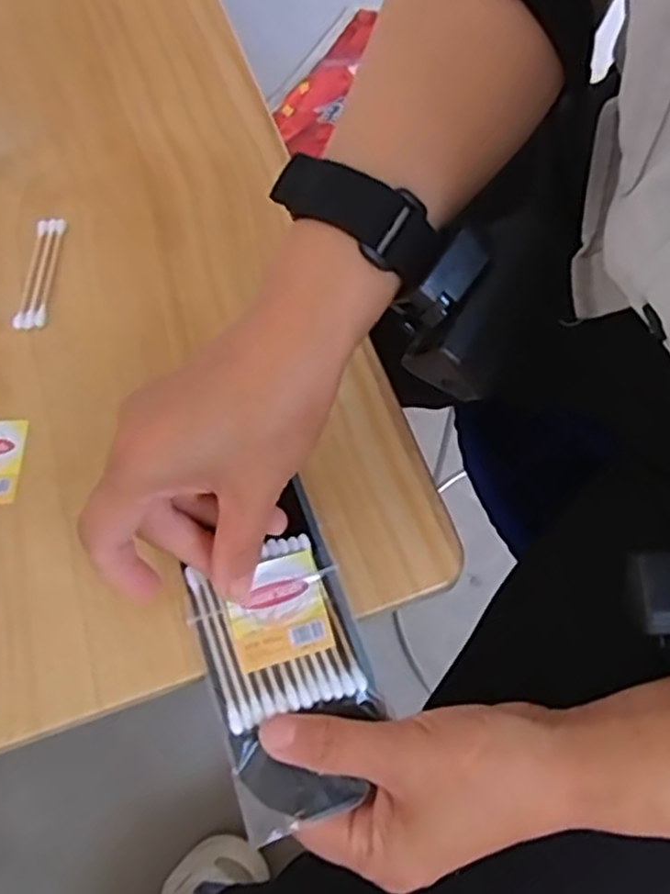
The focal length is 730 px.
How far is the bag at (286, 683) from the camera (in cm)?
30.0
